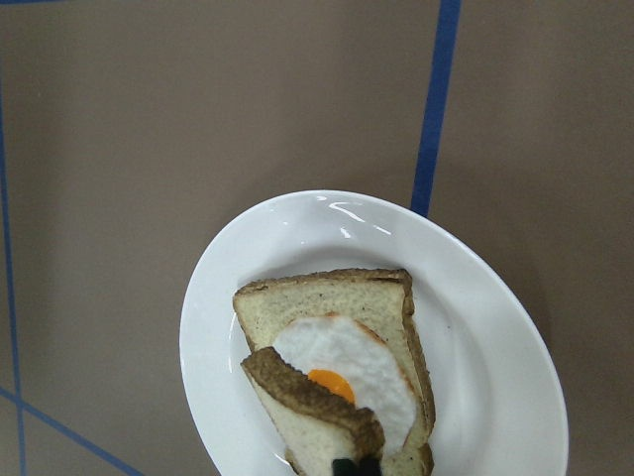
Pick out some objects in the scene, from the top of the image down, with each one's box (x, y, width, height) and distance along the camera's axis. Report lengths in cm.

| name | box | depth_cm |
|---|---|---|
| white plate | [180, 190, 388, 286] | 22.0 |
| fried egg | [273, 315, 143, 141] | 24.5 |

